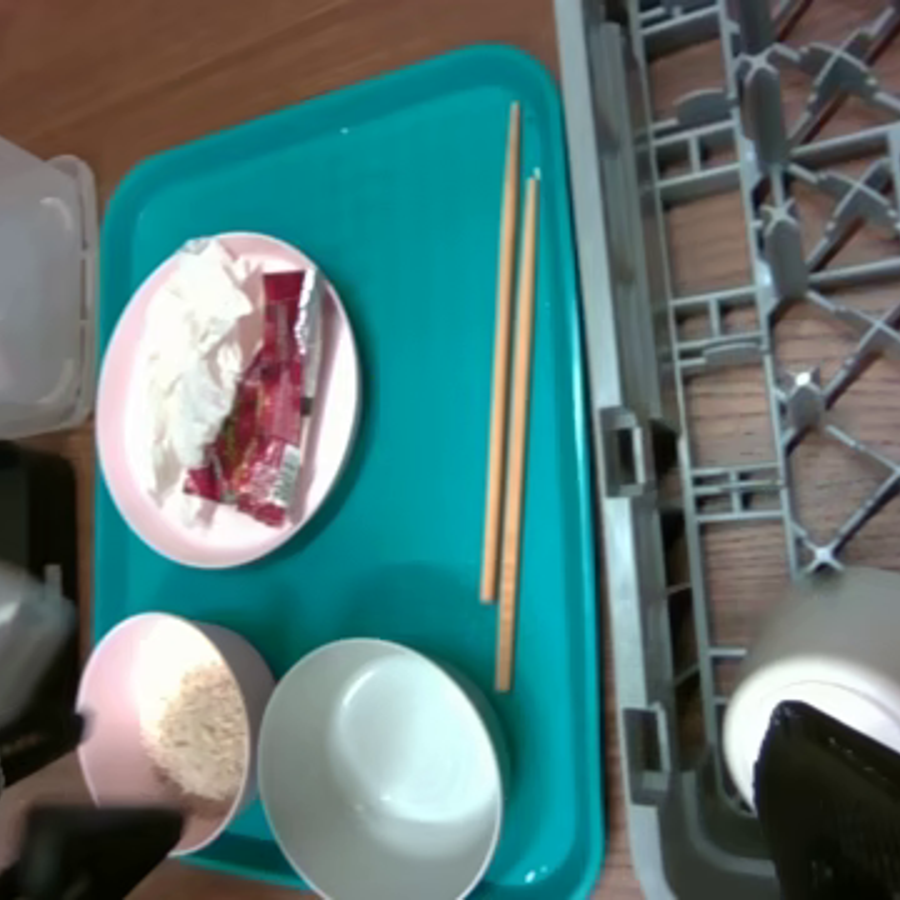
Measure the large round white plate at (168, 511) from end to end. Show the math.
Actual size ≈ 18.3 cm
Edge pixels: (211, 565), (248, 232)
Size in pixels = √((248 − 211)² + (565 − 232)²) = 335 px
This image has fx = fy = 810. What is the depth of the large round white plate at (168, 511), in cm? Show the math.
Distance from the camera = focal length × actual size ÷ size in pixels = 810 × 18.3 ÷ 335 = 44.2 cm
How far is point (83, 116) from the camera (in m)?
0.561
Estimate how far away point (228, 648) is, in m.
0.405
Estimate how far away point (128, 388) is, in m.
0.493
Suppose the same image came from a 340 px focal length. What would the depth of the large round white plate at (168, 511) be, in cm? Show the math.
Distance from the camera = focal length × actual size ÷ size in pixels = 340 × 18.3 ÷ 335 = 18.6 cm
